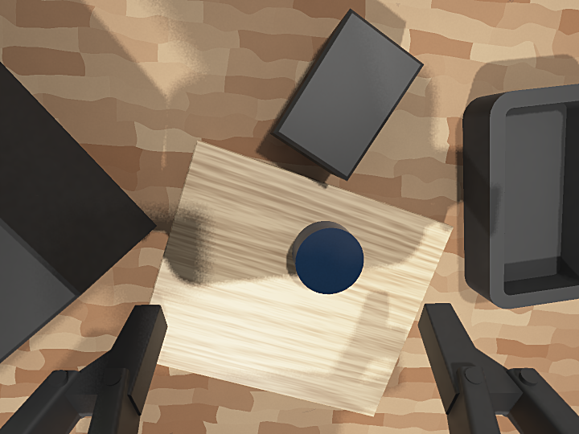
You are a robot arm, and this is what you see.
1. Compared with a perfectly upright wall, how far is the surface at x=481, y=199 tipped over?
~0°
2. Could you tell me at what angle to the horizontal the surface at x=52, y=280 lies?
~1°
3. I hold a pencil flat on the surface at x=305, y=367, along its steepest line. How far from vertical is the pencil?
~90°
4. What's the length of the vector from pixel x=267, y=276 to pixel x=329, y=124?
~7 cm
